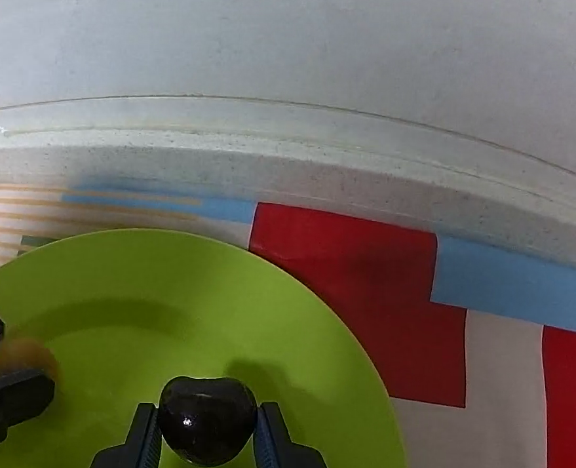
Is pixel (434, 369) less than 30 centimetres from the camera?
yes

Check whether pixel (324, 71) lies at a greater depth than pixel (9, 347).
yes

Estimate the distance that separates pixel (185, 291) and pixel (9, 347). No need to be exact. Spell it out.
eight centimetres

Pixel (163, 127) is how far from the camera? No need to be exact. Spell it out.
nineteen centimetres

